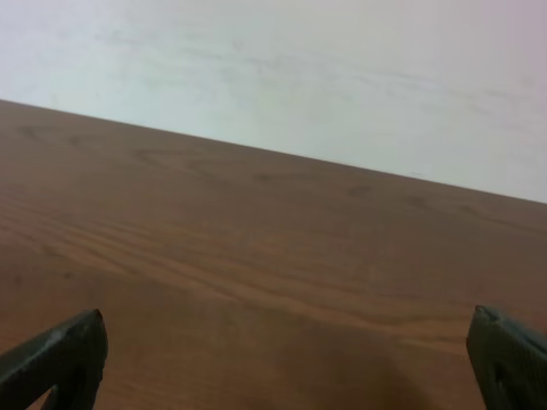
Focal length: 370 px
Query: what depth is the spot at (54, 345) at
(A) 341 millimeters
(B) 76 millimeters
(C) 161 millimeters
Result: B
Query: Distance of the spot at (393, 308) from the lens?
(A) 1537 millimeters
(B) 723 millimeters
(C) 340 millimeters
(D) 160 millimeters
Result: C
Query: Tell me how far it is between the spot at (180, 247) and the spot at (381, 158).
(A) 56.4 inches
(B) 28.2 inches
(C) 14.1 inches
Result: C
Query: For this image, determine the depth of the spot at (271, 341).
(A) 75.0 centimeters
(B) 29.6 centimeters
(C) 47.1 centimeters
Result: B
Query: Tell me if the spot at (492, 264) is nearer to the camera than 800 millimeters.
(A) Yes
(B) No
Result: A
